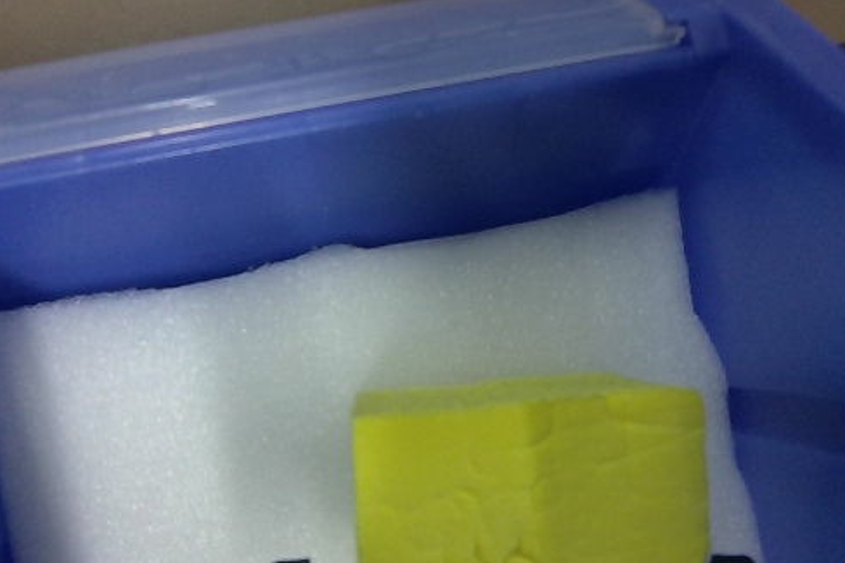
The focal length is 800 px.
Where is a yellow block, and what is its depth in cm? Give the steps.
Position in the image: (534, 510)
Edges: (361, 558), (707, 543)
Size in pixels = √((707 − 361)² + (558 − 543)²) = 346 px
True size ≈ 5.9 cm
Distance = focal length × true size ÷ size in pixels = 800 × 5.9 ÷ 346 = 13.6 cm
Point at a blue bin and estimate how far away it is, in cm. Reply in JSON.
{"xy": [483, 110], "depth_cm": 16.3}
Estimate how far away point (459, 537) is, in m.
0.14
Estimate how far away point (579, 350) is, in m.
0.20
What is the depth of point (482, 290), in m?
0.20
